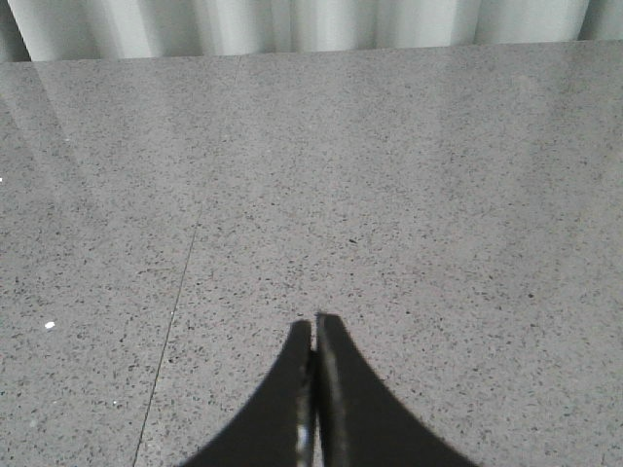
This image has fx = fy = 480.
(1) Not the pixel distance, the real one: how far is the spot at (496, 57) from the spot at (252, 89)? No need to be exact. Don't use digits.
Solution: three hundred seven millimetres
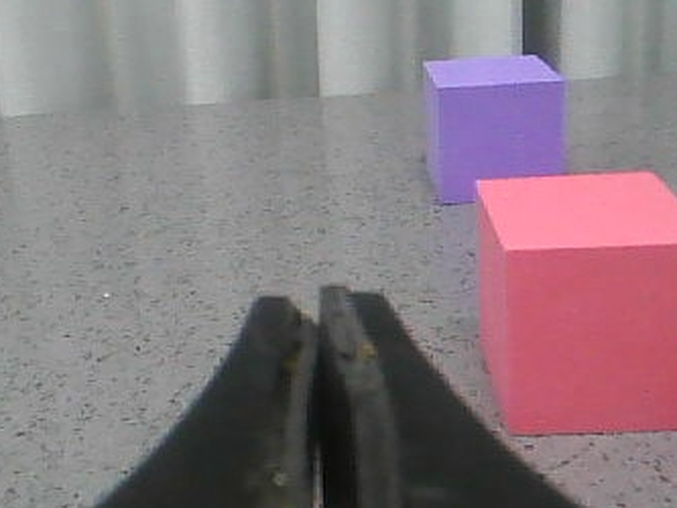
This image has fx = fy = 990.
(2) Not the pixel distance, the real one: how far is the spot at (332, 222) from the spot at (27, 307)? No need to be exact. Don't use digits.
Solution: one hundred forty-five millimetres
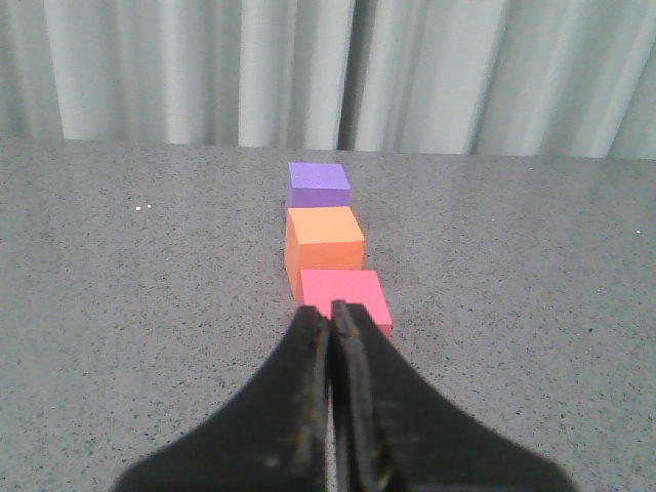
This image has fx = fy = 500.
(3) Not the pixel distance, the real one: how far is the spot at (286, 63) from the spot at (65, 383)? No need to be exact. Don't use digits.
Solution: four hundred ninety-three millimetres
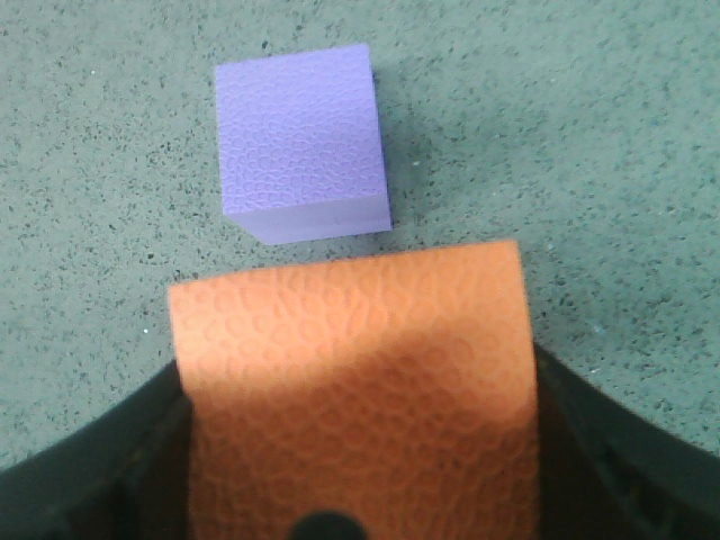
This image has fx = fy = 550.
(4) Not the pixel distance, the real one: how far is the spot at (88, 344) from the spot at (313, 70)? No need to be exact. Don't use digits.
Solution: one hundred sixty-two millimetres
